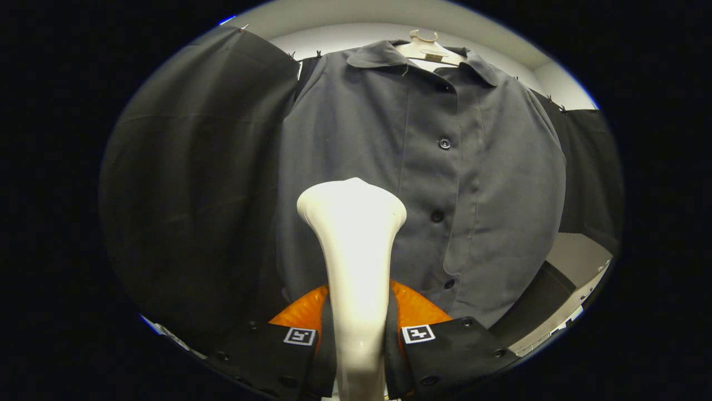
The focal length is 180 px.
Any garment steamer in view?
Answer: yes
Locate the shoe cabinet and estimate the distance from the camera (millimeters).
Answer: shoe cabinet not found
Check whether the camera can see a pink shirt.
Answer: no
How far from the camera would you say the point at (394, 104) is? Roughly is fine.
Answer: 209 mm
